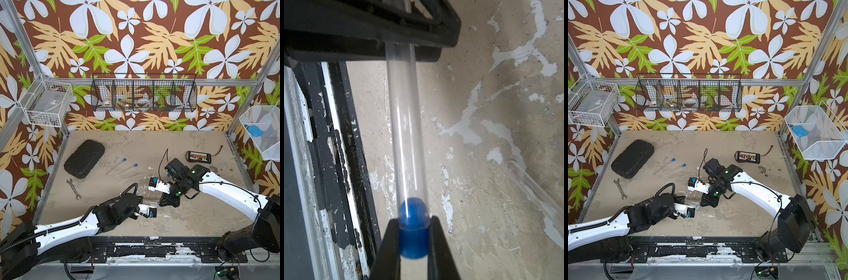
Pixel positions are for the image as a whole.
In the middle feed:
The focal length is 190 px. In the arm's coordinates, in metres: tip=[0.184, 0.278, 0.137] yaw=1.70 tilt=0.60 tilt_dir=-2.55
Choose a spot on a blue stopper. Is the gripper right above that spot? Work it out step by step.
Blue stopper: pixel (413, 243)
Going straight down, the gripper lands at: (411, 229)
Gap right in the picture ≈ 0.004 m
Gap up in the picture ≈ 0.000 m
Picture right, in the arm's axes = (cos(yaw), sin(yaw)) = (cos(1.70), sin(1.70)) = (-0.129, 0.992)
Picture up, in the arm's axes = (-sin(yaw), cos(yaw)) = (-0.992, -0.129)
Move = gap right · picture right + gap up · picture up = 0.004 · (-0.129, 0.992) + 0.000 · (-0.992, -0.129) = (-0.001, 0.004) m
Target = tip + move = (0.184, 0.278) + (-0.001, 0.004) = (0.183, 0.282) m
Distance to move = √((-0.001)² + 0.004²) = 0.004 m
Lined up (within 0.02 m)? 0.004 < 0.02, so yes
